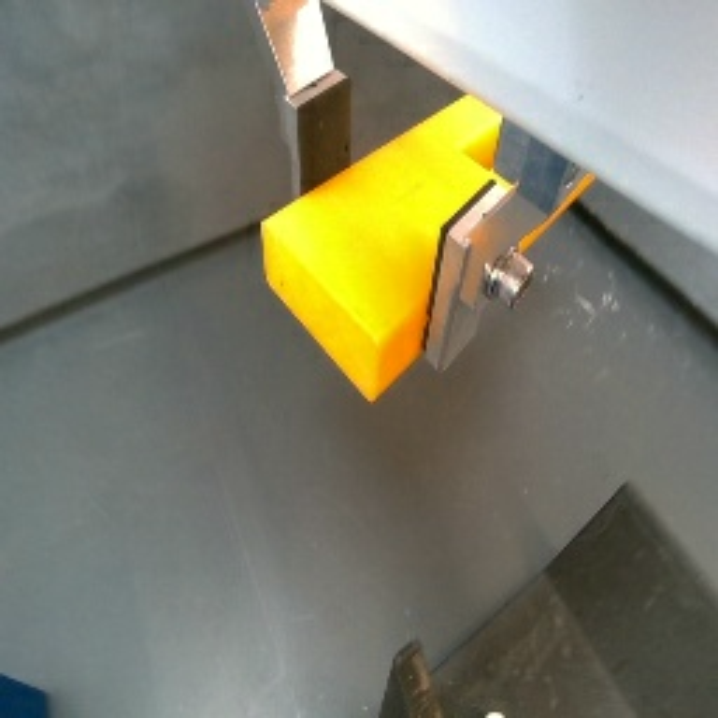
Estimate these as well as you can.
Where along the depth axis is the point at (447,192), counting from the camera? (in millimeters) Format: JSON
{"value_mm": 154}
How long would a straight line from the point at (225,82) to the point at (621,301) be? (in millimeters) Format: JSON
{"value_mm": 248}
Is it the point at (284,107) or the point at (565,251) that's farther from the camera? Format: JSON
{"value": "point at (565,251)"}
